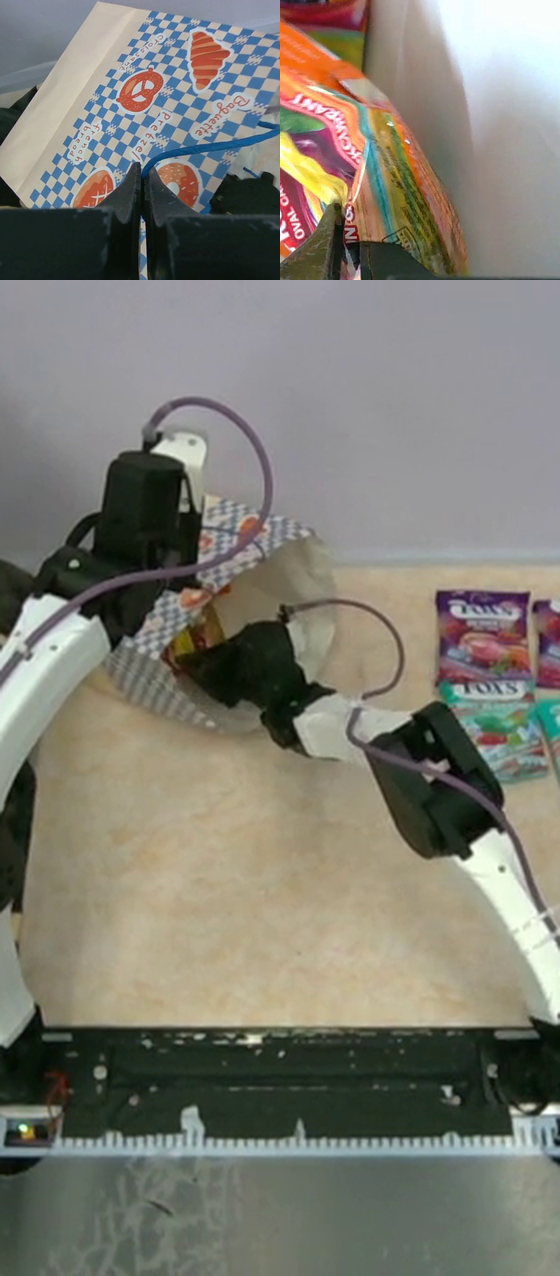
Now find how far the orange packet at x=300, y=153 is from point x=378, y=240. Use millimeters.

It comes to 48 millimeters.

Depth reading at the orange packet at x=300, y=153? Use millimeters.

It's 129 millimeters away.

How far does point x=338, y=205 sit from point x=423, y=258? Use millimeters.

Just about 36 millimeters.

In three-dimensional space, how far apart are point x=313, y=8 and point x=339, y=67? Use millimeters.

It comes to 43 millimeters.

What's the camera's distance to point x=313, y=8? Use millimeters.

Approximately 161 millimeters.

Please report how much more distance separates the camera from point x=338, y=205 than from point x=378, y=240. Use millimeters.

It's 21 millimeters farther away.

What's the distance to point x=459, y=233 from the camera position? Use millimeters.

I'd estimate 122 millimeters.

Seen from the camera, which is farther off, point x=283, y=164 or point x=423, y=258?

Probably point x=283, y=164.

